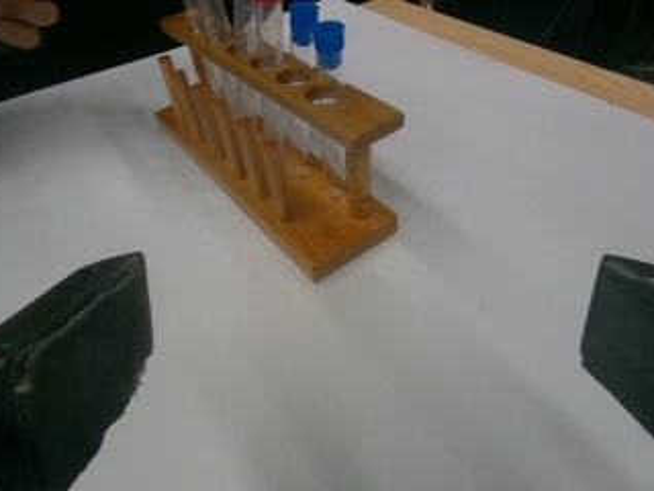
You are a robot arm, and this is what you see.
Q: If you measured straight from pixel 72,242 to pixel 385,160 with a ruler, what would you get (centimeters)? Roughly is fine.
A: 23cm
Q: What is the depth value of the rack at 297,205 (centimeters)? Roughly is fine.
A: Roughly 29cm.
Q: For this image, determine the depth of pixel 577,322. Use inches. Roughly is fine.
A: 9in.
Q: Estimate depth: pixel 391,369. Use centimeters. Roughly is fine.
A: It's 22cm away.
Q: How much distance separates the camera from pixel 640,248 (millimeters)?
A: That's 267mm.
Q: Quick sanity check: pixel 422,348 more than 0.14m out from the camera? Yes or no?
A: yes
